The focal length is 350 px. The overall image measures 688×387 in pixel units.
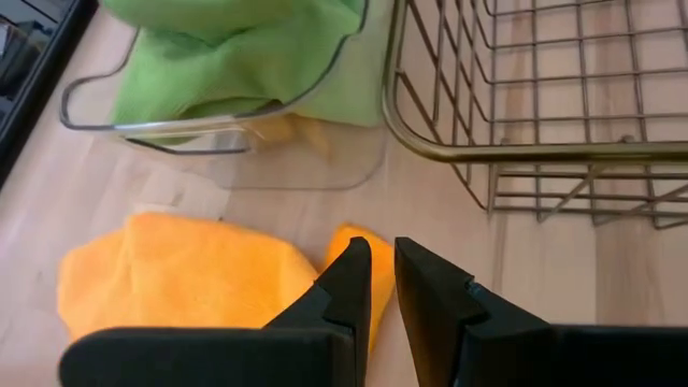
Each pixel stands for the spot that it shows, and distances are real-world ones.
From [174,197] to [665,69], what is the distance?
13.49 inches

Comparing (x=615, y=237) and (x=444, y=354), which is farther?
(x=615, y=237)

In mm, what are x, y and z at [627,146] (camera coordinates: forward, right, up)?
(70, 57, 10)

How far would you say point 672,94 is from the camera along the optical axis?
19.2 cm

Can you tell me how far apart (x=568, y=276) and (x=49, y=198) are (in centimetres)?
43.9

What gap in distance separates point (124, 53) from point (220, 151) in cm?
21.7

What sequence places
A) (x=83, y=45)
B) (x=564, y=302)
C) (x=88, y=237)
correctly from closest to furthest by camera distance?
1. (x=564, y=302)
2. (x=88, y=237)
3. (x=83, y=45)

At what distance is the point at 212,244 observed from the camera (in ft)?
0.738

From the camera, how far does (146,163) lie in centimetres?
31.1

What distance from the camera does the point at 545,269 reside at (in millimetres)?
182

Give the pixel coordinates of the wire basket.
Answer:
[516,97]

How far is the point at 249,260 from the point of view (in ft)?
0.699

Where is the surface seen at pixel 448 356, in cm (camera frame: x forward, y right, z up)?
(6.3, 1.8, -2.9)

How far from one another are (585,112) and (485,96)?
0.058m

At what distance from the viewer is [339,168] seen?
0.245m

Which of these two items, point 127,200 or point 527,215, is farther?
point 127,200

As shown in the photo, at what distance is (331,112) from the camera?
0.749 feet

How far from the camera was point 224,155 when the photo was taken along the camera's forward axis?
284 millimetres
